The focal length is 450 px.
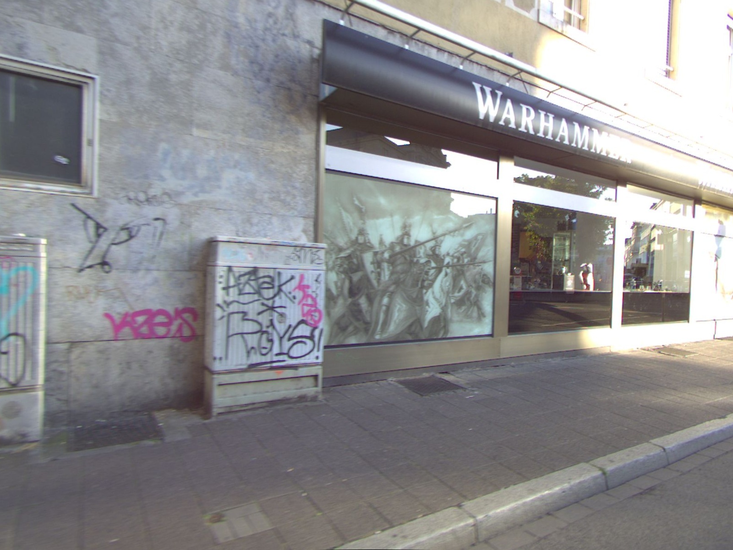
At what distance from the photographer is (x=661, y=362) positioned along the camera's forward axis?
7289 mm

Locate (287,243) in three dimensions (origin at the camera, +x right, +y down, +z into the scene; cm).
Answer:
(-79, -30, 453)

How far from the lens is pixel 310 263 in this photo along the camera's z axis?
15.3 ft

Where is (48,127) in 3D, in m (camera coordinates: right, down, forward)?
(-2.67, -1.19, 3.87)

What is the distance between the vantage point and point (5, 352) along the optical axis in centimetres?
334

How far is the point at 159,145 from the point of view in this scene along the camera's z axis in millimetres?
4193

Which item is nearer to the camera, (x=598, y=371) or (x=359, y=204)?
(x=359, y=204)

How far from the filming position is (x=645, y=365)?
703 cm

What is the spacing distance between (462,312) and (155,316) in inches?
154

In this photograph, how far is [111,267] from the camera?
13.1 ft

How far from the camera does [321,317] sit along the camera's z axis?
16.6 feet

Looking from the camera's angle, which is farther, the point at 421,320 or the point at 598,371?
the point at 598,371

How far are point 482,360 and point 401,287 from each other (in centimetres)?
177

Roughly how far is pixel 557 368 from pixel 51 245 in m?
6.21

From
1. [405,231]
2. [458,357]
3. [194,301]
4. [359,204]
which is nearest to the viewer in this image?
[194,301]

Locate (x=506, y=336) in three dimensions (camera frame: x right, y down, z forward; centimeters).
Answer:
(214, 90, 681)

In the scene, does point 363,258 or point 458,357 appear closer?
point 363,258

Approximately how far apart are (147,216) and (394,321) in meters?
2.98

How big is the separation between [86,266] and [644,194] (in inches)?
414

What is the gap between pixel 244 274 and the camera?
430 cm

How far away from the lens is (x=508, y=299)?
6566 mm

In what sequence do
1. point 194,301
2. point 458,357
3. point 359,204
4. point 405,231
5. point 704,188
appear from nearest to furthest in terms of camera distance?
point 194,301
point 359,204
point 405,231
point 458,357
point 704,188

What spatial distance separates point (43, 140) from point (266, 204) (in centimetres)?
192
